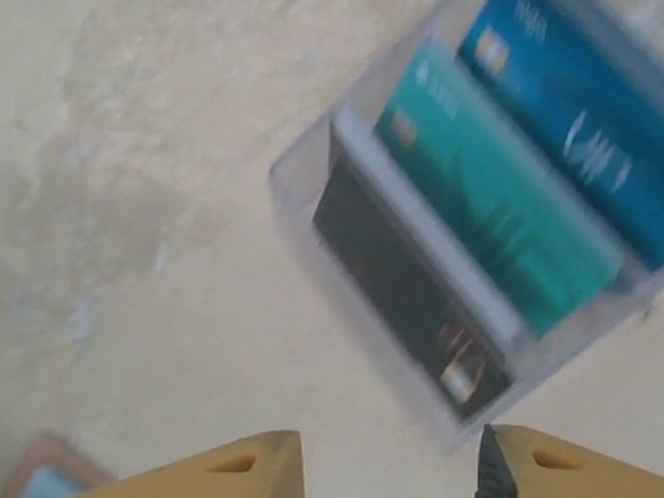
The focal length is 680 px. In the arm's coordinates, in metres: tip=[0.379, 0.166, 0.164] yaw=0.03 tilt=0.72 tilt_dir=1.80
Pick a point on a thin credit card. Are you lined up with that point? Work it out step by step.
Thin credit card: pixel (511, 211)
Where the gripper would land if it went straight down: (465, 414)
Error right in the image ≈ 0.017 m
Error up in the image ≈ 0.056 m
Image right, in the arm's axes = (cos(yaw), sin(yaw)) = (cos(0.03), sin(0.03)) = (1.000, 0.030)
Image up, in the arm's axes = (-sin(yaw), cos(yaw)) = (-0.030, 1.000)
Move = error right × image right + error up × image up = 0.017 × (1.000, 0.030) + 0.056 × (-0.030, 1.000) = (0.015, 0.057) m
Goal = tip + move = (0.379, 0.166) + (0.015, 0.057) = (0.394, 0.223) m
Distance to move = √(0.015² + 0.057²) = 0.059 m
Lined up (within 0.02 m)? 0.059 ≥ 0.02, so no
